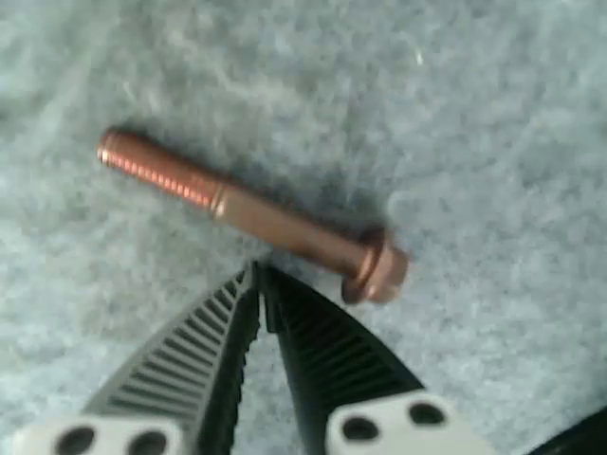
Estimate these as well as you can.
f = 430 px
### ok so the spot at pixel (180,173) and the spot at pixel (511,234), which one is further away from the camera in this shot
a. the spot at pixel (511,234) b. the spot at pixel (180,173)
a

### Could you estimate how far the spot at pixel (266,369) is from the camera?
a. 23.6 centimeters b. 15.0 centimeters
b

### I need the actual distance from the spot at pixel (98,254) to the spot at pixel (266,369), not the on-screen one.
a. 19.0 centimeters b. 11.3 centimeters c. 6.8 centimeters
c

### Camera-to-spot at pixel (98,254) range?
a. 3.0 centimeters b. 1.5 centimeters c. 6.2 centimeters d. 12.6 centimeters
d

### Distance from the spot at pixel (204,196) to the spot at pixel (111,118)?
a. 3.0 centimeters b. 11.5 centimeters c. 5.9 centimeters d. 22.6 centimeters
a

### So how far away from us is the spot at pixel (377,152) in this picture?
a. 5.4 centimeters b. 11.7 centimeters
b

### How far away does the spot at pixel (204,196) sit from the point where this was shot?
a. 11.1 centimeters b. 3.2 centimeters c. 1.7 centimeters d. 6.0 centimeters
a

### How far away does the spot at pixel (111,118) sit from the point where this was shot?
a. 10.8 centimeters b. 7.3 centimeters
a

